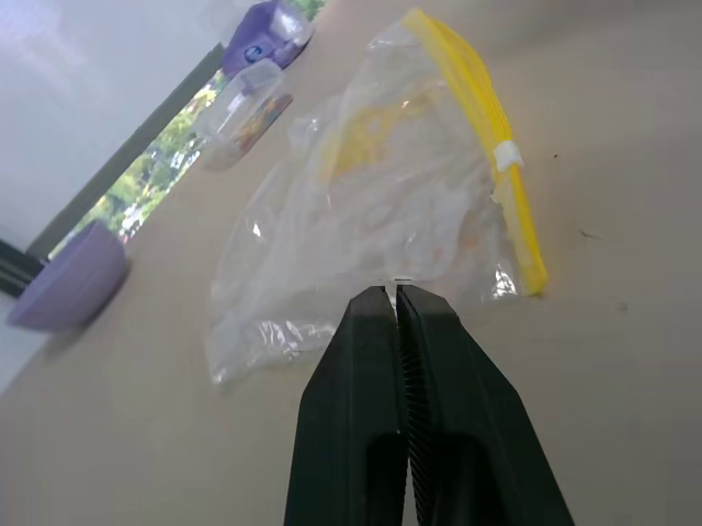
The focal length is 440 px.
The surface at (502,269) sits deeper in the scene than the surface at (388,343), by 0.051m.
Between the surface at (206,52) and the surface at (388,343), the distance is 0.780m.
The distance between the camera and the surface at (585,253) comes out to 0.114m.
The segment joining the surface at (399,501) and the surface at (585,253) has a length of 0.084m.
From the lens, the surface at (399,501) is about 0.063m away.
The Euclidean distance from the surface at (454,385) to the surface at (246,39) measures 0.502m.
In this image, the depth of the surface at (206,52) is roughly 0.713m.
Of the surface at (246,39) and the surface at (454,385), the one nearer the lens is the surface at (454,385).
